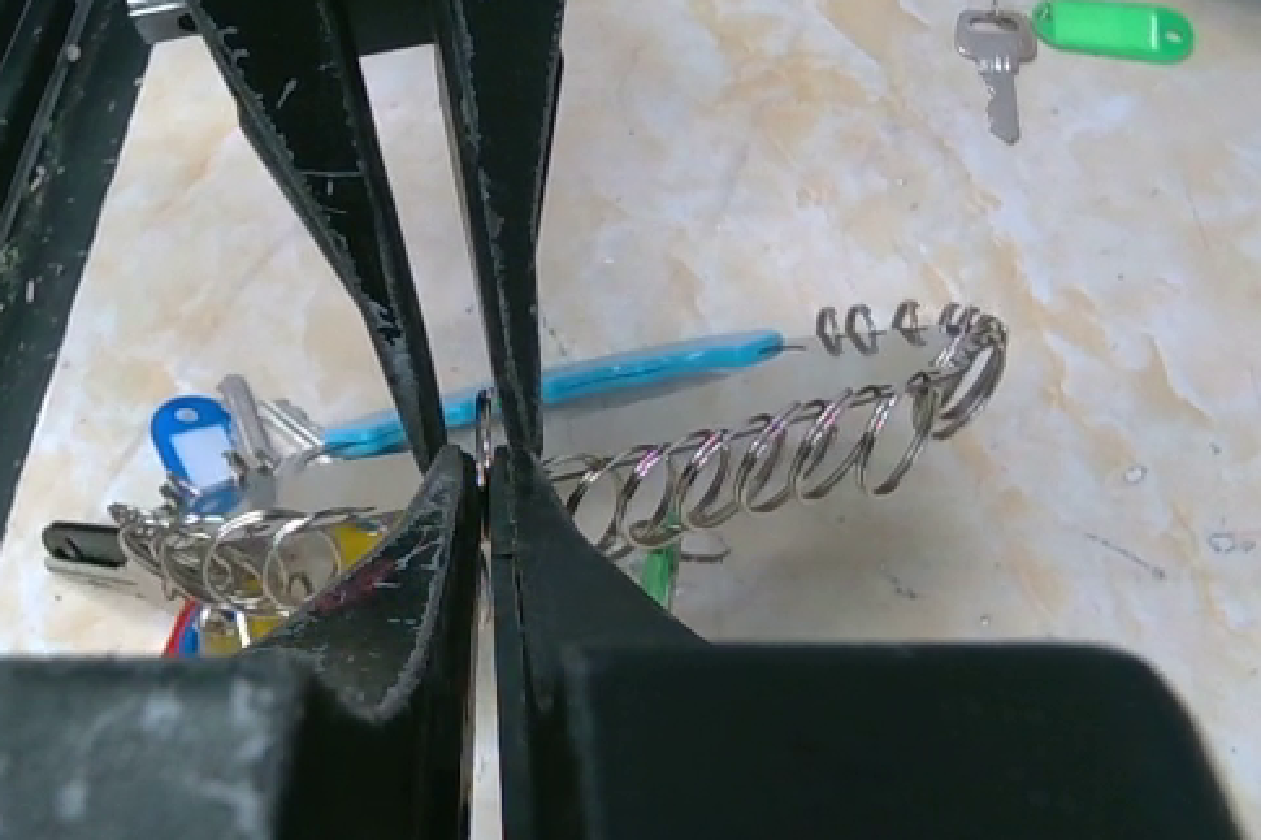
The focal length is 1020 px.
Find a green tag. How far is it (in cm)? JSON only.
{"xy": [1075, 24], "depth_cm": 32.4}
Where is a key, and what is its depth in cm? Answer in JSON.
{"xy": [994, 37], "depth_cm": 32.6}
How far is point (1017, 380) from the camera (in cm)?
26.9
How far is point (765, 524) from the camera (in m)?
0.255
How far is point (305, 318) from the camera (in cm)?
29.2
